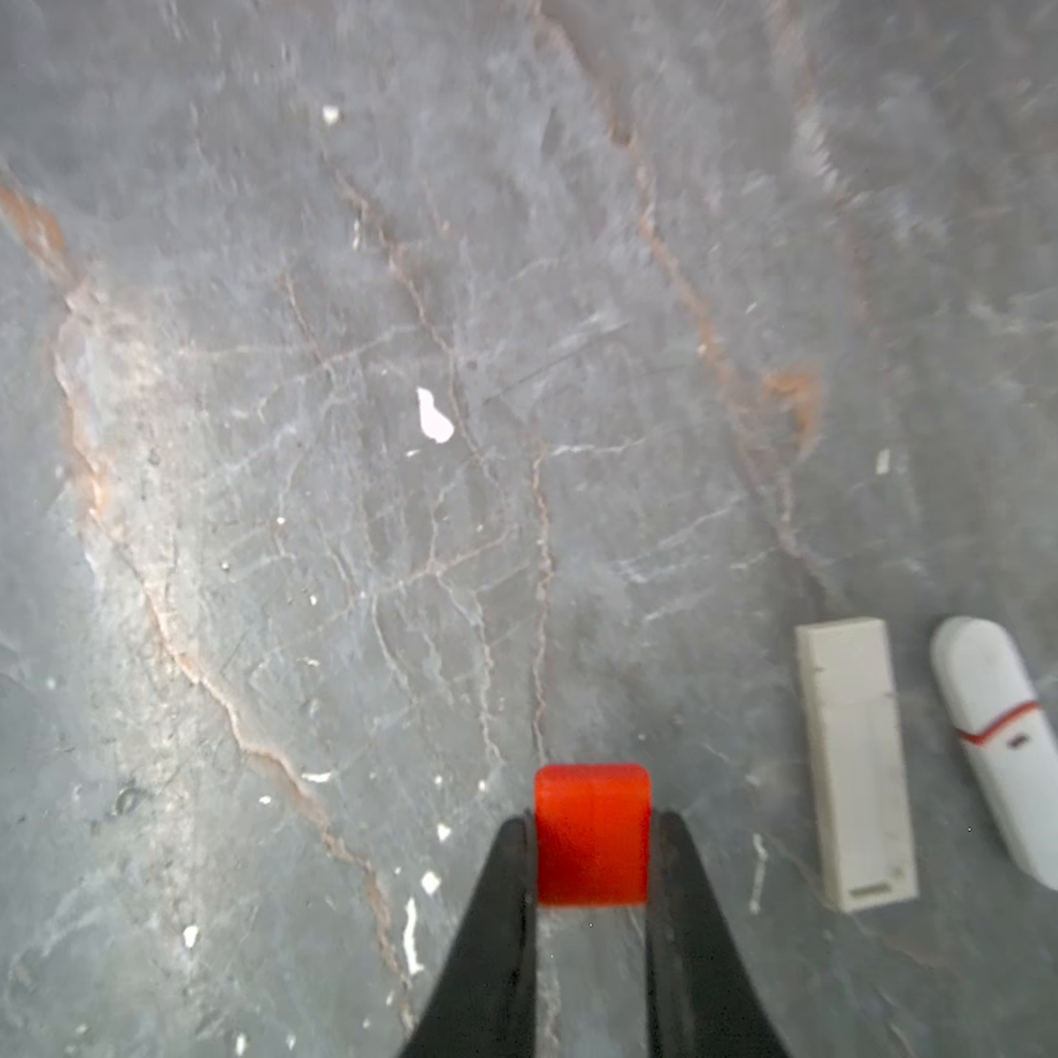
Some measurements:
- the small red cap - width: 1.6cm
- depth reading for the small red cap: 9.0cm
